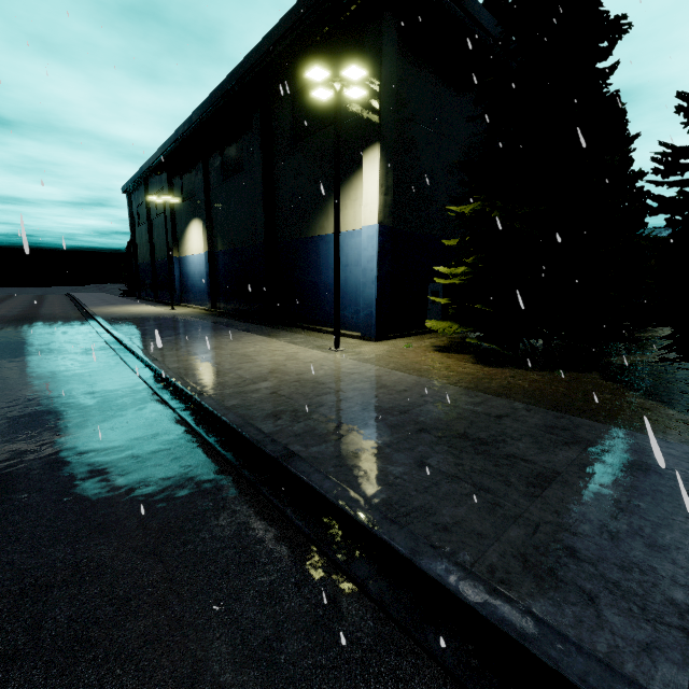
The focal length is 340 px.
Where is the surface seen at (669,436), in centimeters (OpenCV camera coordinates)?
(595, 169, 631)

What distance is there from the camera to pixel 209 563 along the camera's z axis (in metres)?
3.56

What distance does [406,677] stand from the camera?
255 cm

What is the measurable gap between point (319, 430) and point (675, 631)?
465 cm

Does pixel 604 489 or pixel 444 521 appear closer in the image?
pixel 444 521

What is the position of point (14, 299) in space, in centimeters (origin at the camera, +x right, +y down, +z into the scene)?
(-4472, -605, 4669)

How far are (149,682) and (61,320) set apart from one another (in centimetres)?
2887

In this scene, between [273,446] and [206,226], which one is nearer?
[273,446]

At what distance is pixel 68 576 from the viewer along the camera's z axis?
3396mm

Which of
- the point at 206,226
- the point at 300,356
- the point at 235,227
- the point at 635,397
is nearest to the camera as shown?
the point at 635,397

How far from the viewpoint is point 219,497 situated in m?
4.64

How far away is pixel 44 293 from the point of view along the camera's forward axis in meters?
64.6

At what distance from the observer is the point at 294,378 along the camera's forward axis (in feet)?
30.8

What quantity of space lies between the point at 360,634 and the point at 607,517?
10.1ft

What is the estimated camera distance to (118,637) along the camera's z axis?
111 inches

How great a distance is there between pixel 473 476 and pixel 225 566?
324 cm

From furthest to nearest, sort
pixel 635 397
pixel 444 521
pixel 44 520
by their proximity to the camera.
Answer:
pixel 635 397
pixel 44 520
pixel 444 521

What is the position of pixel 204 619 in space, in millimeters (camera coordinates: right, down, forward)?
(-1213, 2375, 2975)

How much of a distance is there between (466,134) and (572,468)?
20054 mm

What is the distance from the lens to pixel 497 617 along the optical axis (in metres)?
2.71

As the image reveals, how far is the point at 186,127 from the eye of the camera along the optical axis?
94.5ft

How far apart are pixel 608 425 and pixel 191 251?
36096 mm

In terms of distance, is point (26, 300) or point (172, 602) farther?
point (26, 300)
